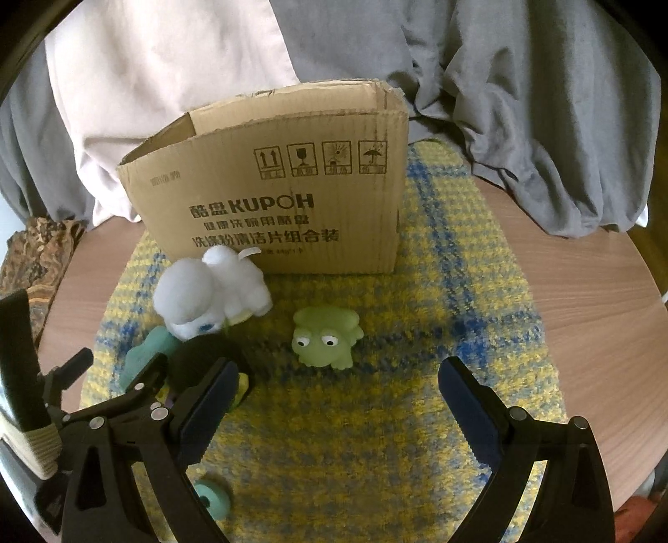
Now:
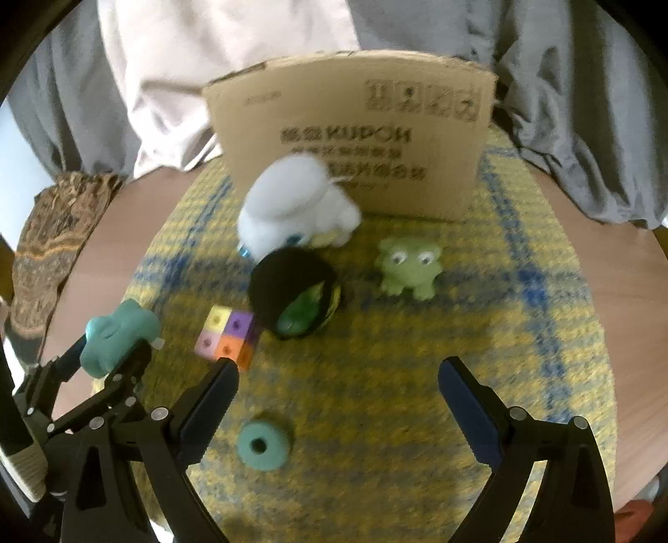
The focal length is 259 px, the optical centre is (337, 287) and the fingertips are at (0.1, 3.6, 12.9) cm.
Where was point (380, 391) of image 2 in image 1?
[300, 459]
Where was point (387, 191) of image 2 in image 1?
[303, 254]
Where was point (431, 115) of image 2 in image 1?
[331, 174]
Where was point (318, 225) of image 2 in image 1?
[227, 312]
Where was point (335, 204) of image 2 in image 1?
[242, 288]
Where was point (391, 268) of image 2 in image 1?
[298, 350]
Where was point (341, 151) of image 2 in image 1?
[248, 222]
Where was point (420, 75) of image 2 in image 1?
[311, 133]
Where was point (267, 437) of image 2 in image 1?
[210, 496]
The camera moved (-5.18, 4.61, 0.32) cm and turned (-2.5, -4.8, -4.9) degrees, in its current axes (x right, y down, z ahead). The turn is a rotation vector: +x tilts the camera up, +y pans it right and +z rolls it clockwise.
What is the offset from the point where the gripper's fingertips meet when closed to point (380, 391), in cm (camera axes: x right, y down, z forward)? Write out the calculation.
In image 1: (300, 459)
Lens distortion: too large to triangulate
Depth ≈ 15.8 cm
Right of the camera ≈ 2.8 cm
Down from the camera ≈ 6.8 cm
From the fingertips = (right, down, depth) - fingertips = (2.8, 6.8, 15.8) - (0.1, 3.6, 12.9) = (2.7, 3.2, 2.9) cm
Between the fingers? no
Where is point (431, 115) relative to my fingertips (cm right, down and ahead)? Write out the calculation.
In image 1: (331, 174)
Lens distortion: too large to triangulate
Depth ≈ 14.5 cm
Right of the camera ≈ 6.7 cm
Down from the camera ≈ -12.3 cm
From the fingertips = (right, down, depth) - fingertips = (6.7, -12.3, 14.5) - (0.1, 3.6, 12.9) = (6.6, -15.9, 1.6) cm
Between the fingers? no
